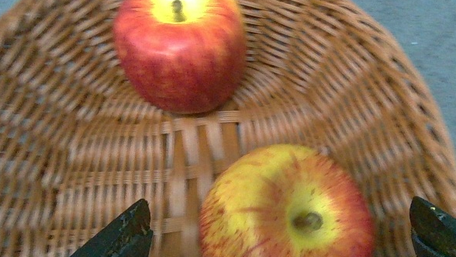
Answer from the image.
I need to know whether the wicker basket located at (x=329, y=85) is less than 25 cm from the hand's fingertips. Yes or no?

Yes.

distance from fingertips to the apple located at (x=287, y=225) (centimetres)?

1.6 cm.

